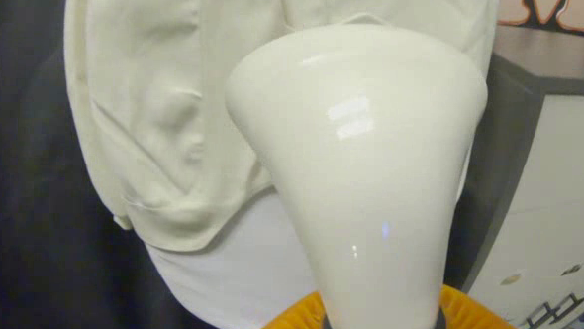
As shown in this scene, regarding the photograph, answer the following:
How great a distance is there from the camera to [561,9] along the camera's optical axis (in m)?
0.450

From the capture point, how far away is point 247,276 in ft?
1.112

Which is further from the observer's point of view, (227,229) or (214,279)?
(214,279)

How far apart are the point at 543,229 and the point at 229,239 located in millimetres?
354

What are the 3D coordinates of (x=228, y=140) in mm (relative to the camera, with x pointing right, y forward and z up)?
(-54, 268, 22)

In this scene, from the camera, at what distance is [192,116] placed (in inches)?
10.48

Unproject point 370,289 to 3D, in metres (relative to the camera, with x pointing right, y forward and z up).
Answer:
(0.023, 0.096, -0.047)

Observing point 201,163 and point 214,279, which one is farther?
point 214,279

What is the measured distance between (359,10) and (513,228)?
0.295 metres

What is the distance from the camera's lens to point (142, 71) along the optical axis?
0.255 m

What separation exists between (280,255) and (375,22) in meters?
0.257

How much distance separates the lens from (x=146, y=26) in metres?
0.234

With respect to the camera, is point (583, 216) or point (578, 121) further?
point (583, 216)

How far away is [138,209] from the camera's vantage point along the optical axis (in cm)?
31.8

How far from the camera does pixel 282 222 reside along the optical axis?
29.8 centimetres

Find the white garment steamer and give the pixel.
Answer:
(362, 180)

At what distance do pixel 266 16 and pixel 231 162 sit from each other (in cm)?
13.6

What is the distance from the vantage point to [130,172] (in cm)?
30.0
